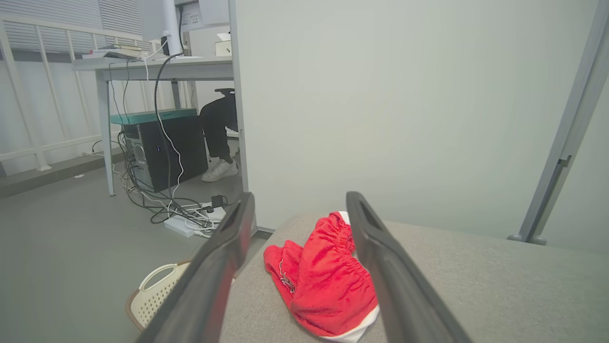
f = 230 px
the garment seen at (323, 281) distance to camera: 12.1 in
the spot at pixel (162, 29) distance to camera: 39.2 in
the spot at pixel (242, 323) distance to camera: 12.0 in
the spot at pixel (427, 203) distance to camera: 30.1 in
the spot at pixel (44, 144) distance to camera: 71.2 in
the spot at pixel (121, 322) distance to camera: 27.7 in
